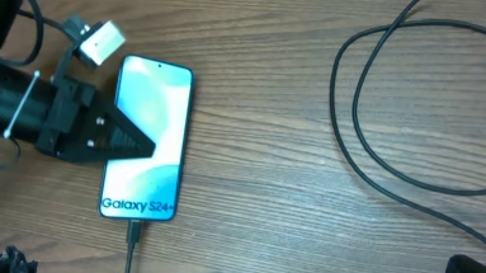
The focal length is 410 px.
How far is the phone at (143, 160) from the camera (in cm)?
43.1
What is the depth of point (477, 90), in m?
0.407
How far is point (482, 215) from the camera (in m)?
0.375
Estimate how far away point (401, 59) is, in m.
0.430
